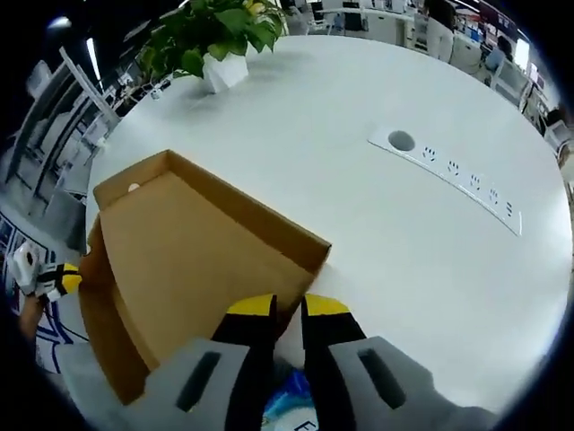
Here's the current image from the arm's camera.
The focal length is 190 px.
the power strip @ column 448, row 175–the point at column 326, row 107 distance (centimetres): 21.9
farthest of the point at column 326, row 107 and the power strip @ column 448, row 175: point at column 326, row 107
est. distance the point at column 292, row 183 to the point at column 198, row 303 (centimetres): 16.6
the point at column 360, row 143 z distance from camera (centimetres): 23.0
extra camera distance the point at column 131, row 185 compared to the point at column 143, row 274 (centimetres): 7.8
the point at column 198, row 303 depth (from camera) (centimetres): 13.8
